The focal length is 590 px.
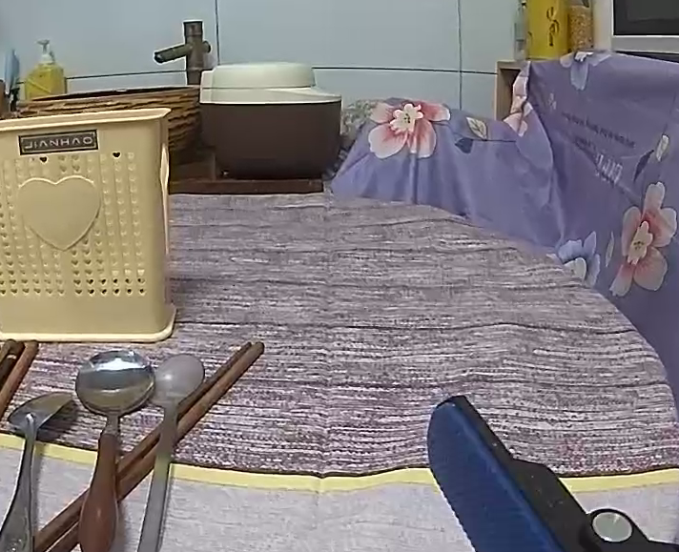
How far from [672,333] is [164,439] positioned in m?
0.646

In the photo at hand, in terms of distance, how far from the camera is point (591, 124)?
0.966 metres

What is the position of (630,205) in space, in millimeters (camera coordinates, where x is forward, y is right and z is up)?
(813, 451, 95)

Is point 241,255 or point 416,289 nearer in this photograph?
point 416,289

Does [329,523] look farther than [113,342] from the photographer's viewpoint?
No

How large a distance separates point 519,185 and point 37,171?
0.825 m

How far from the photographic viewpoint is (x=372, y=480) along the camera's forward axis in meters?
0.263

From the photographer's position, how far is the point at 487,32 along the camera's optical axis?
1343mm

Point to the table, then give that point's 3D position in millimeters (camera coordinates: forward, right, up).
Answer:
[380,289], at (488, 35, -11)

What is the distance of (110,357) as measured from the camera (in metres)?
0.321

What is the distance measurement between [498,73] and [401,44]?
0.854ft

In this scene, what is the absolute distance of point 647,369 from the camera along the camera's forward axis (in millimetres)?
360

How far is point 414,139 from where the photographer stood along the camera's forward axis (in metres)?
0.922

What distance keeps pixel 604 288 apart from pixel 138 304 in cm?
71.9

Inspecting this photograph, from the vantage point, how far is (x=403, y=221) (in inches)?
25.52

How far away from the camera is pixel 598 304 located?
1.508ft

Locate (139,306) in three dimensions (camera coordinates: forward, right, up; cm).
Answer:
(37.9, -13.3, -2.1)

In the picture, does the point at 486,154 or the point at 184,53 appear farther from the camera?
the point at 184,53
